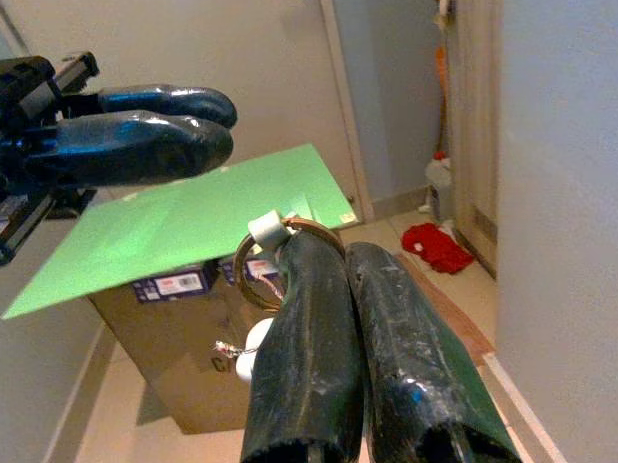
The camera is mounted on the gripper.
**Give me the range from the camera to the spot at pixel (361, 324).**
3 inches

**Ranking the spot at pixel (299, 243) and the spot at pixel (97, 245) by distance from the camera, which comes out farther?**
The spot at pixel (97, 245)

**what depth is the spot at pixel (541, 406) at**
30 inches

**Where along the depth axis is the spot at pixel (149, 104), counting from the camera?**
6 inches

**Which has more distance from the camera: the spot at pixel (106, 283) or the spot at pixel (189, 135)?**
The spot at pixel (106, 283)

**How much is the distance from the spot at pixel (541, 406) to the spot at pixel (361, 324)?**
35 inches

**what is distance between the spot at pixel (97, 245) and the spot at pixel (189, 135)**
32 inches

